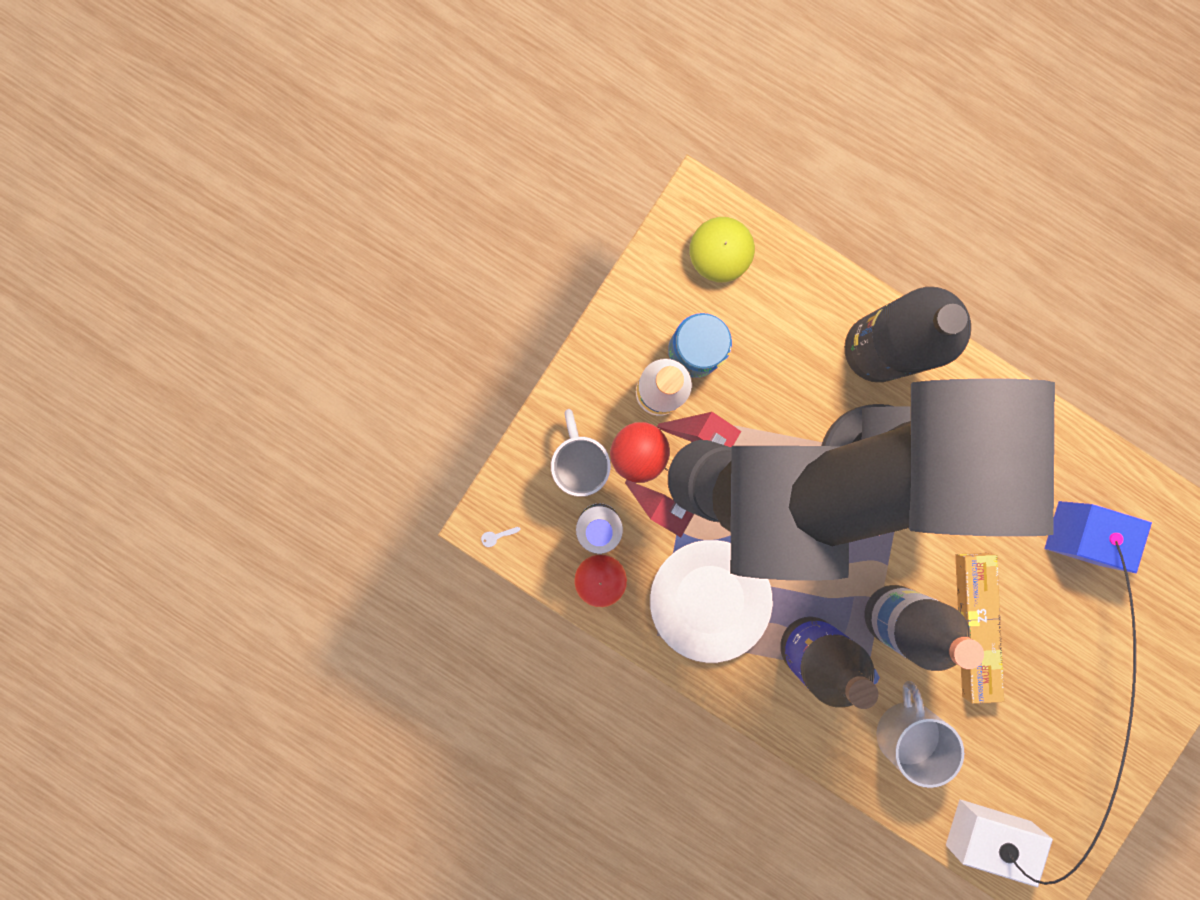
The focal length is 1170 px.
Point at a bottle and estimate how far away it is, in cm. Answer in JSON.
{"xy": [829, 663], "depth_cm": 126.7}
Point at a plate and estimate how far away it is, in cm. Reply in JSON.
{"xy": [708, 604], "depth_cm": 148.0}
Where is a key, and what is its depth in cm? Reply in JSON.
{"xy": [494, 537], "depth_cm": 148.2}
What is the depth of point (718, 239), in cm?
141.5
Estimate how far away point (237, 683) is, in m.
2.115
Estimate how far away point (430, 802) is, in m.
2.113
